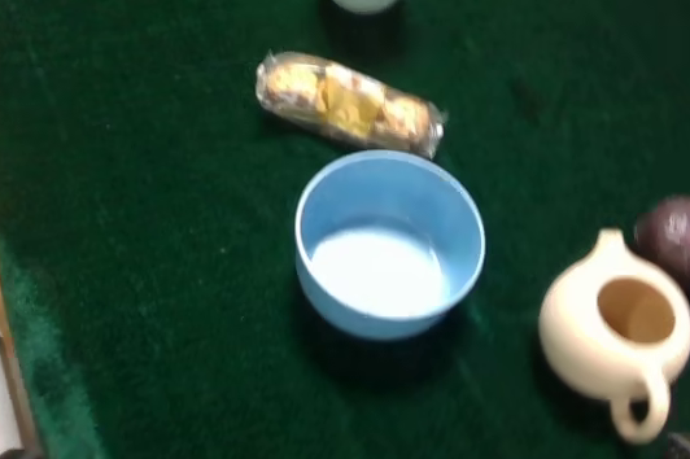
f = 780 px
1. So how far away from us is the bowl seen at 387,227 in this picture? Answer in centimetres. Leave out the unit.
52.4
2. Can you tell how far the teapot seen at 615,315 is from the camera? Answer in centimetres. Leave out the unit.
48.4
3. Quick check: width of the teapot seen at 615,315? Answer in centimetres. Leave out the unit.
8.8
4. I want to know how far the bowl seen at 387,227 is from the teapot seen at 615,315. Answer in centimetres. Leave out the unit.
15.4
